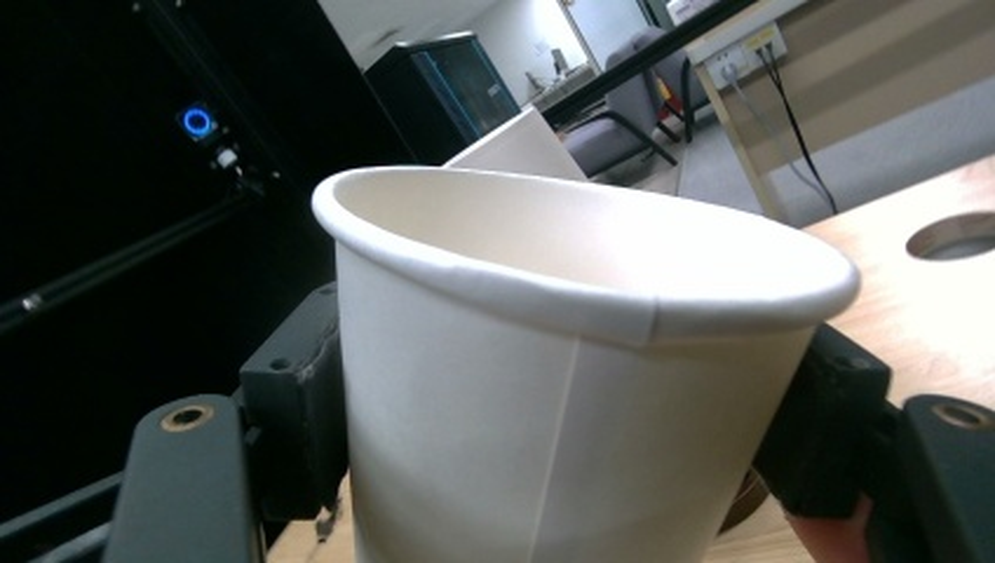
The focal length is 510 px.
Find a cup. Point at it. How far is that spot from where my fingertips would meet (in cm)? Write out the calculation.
Where the fingertips would meet: at (536, 310), depth ≈ 11.2 cm
Cup: at (564, 376), depth ≈ 4.9 cm
Ahead = object depth − fingertip depth = 4.9 − 11.2 = -6.3 cm
Right of the fingertips ≈ -0.2 cm
Down from the fingertips ≈ 0.3 cm
Total distance = √(ahead² + right² + down²) = √((-6.3)² + (-0.2)² + 0.3²) = 6.3 cm
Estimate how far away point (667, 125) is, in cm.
363.8
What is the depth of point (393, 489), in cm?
6.7
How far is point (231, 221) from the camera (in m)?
1.289
